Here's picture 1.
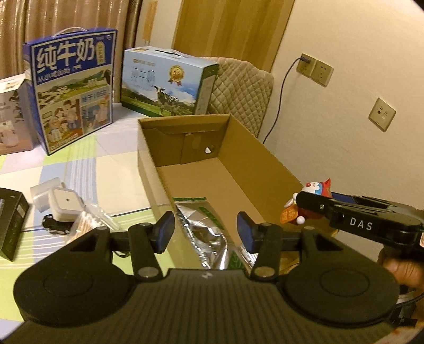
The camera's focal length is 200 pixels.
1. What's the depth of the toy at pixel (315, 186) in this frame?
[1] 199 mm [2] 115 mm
[1]
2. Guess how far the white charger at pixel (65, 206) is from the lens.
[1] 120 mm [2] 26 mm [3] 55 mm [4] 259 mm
[4]
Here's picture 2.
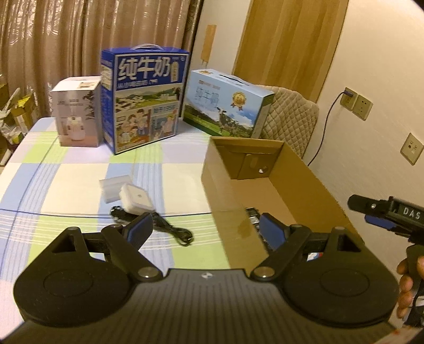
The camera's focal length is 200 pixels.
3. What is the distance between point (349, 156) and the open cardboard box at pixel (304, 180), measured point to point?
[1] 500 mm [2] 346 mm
[1]
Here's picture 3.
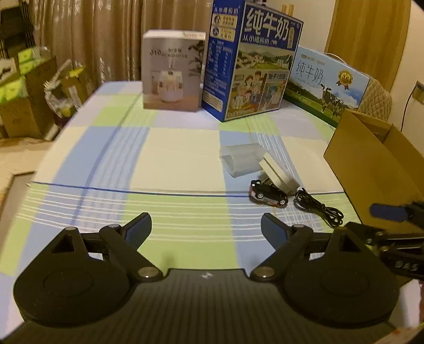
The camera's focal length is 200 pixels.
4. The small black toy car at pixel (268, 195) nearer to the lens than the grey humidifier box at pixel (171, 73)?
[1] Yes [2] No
[1]
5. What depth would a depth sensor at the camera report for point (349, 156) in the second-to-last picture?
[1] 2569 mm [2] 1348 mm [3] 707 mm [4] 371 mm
[3]
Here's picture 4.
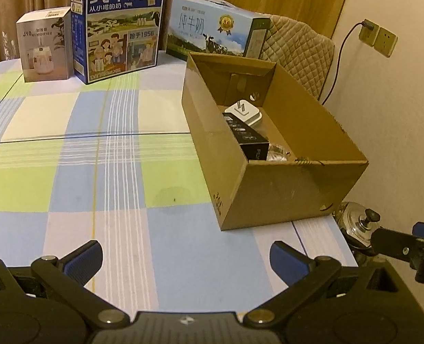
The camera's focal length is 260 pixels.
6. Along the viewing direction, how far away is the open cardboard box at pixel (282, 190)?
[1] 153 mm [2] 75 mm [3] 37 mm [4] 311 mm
[4]
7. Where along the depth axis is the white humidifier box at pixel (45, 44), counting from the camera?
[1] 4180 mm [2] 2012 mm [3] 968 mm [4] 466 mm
[4]
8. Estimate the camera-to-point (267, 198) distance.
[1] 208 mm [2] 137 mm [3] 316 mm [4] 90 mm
[3]
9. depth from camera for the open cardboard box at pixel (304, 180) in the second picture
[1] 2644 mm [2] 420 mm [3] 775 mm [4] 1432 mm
[2]
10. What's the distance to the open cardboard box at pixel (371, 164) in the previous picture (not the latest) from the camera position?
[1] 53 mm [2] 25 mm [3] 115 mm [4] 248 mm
[4]
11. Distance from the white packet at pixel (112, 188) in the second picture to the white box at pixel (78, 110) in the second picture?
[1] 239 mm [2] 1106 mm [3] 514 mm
[1]
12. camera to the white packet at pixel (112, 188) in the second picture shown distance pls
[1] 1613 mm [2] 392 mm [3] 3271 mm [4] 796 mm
[2]
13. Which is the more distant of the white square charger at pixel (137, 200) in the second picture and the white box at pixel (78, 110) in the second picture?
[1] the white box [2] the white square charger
[1]
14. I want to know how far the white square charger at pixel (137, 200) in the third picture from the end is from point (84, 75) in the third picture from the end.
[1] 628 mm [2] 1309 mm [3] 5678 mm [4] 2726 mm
[2]
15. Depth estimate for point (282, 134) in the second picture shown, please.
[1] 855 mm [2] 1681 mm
[1]
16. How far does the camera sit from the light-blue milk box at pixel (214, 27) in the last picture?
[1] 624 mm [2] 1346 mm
[1]
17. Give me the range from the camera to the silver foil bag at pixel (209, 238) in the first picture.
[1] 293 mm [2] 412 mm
[1]
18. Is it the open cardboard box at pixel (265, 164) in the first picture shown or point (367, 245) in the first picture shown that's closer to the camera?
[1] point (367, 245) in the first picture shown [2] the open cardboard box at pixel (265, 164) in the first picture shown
[2]
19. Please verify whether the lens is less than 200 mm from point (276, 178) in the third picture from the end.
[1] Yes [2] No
[2]
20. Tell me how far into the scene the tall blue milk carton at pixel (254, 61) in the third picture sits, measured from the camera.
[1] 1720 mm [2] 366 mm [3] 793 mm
[2]
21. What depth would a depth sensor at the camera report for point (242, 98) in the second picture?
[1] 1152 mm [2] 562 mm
[2]
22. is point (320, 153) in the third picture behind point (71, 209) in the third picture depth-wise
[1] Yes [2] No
[1]
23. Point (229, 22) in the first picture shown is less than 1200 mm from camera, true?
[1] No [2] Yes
[2]
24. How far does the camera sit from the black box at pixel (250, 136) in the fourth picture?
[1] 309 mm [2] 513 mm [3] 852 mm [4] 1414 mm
[1]
